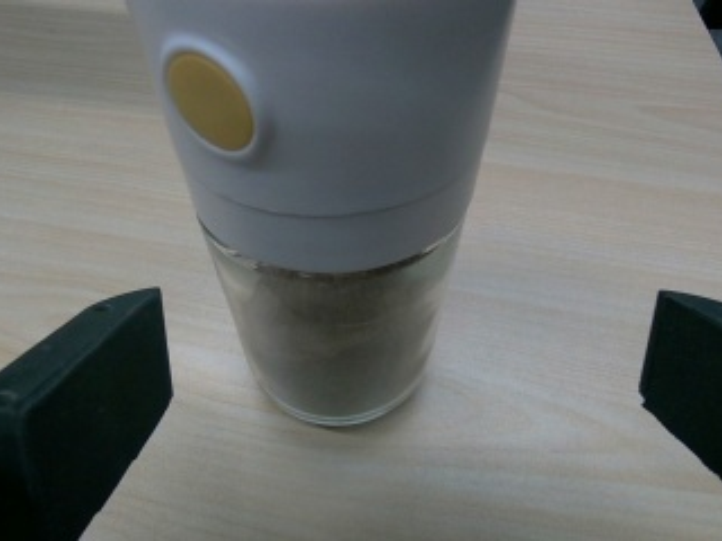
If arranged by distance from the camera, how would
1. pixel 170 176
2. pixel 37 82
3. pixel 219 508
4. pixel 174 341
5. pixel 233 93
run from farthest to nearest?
pixel 37 82
pixel 170 176
pixel 174 341
pixel 219 508
pixel 233 93

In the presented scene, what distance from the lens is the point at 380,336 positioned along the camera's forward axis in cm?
11.4

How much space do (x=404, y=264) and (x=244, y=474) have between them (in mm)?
95

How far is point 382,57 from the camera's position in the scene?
6.1cm

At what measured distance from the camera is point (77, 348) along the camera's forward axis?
6.8 cm

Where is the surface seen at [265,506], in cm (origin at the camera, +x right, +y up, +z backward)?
(-2.8, -7.0, -14.4)

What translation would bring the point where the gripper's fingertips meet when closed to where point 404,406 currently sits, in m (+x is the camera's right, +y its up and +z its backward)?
(0.007, -0.039, -0.051)

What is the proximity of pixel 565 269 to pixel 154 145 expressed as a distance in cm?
20.8

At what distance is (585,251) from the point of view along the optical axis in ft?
0.678

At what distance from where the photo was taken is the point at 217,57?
2.42 inches

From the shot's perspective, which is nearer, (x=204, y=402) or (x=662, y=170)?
(x=204, y=402)

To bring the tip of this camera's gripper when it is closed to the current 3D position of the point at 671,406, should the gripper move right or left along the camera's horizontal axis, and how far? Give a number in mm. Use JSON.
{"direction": "right", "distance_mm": 43}

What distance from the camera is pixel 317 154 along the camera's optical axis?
0.231 ft

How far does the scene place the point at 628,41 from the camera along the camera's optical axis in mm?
326

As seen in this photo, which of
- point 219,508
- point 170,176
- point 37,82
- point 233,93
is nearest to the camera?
point 233,93

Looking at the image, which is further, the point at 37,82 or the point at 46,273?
the point at 37,82

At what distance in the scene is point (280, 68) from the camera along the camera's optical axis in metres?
0.061

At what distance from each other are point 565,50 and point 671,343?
0.968 ft

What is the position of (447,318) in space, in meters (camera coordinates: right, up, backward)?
(0.033, -0.018, -0.186)

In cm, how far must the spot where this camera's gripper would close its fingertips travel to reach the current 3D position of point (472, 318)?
8.2

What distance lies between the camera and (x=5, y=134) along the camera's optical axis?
0.851 ft

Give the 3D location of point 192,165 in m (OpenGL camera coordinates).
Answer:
(-0.029, 0.018, -0.083)

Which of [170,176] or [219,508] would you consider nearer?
[219,508]

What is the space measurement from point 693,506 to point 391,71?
0.156m

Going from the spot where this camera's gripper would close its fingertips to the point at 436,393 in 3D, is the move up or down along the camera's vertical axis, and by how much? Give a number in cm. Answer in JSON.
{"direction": "down", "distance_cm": 3.5}

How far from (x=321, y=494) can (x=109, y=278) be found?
0.122 meters

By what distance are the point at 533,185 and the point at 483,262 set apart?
0.057m
